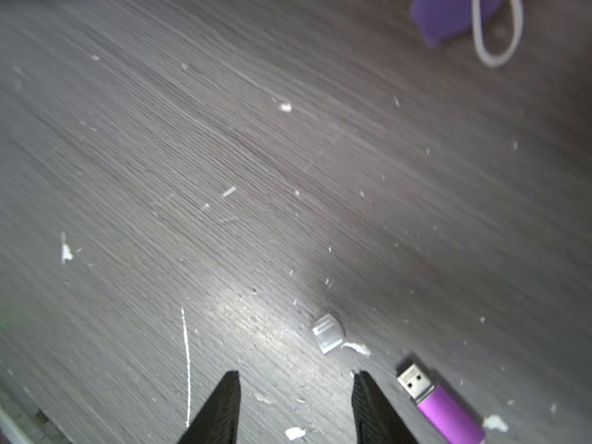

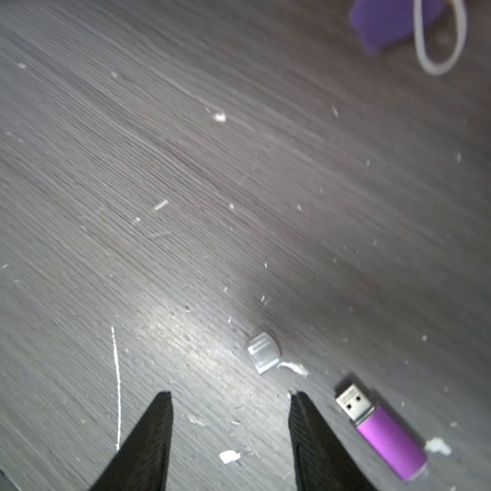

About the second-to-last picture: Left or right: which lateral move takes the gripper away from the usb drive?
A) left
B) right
A
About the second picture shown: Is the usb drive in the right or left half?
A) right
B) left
A
